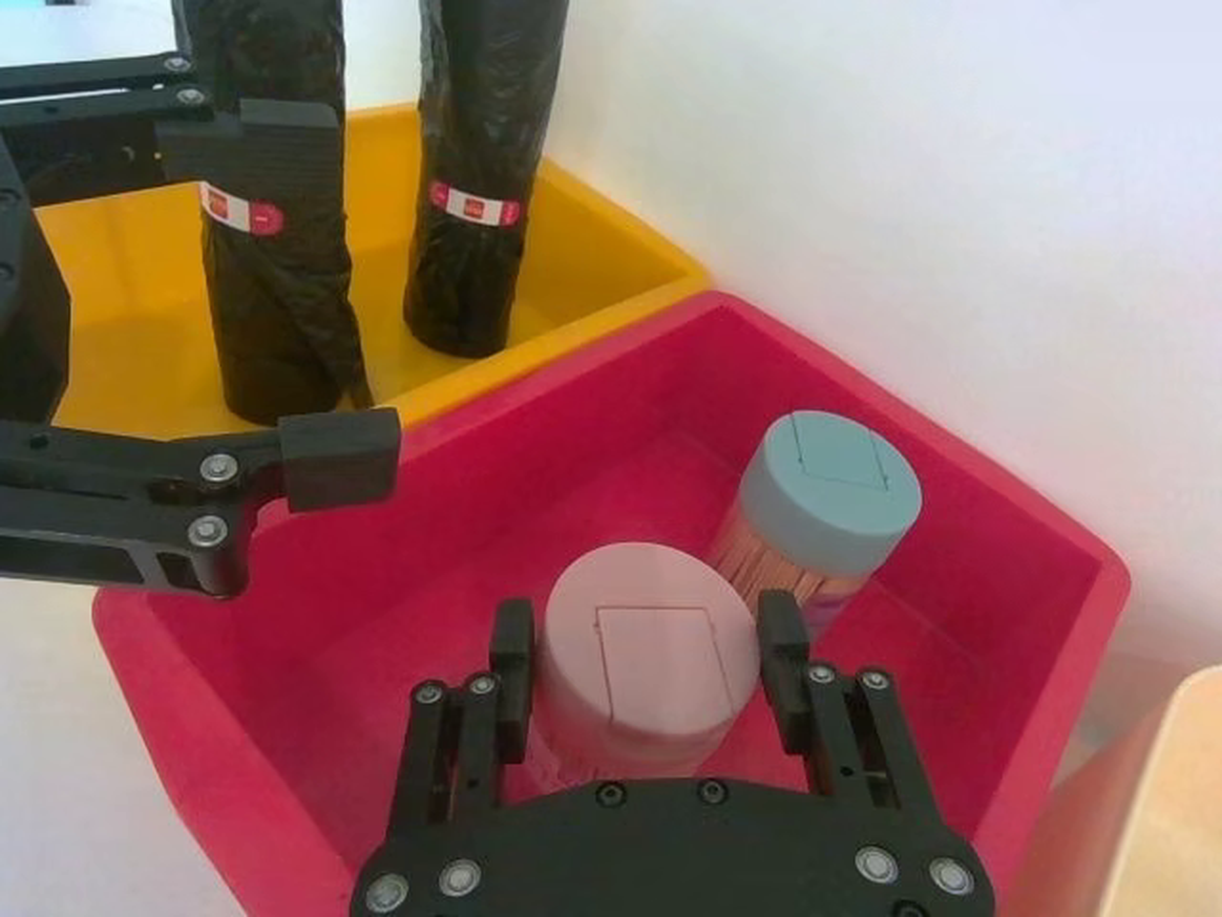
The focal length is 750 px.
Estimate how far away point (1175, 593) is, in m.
0.246
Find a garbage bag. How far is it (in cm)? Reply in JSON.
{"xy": [287, 329], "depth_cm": 24.8}
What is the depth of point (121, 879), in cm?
18.0
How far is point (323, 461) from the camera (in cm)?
11.5
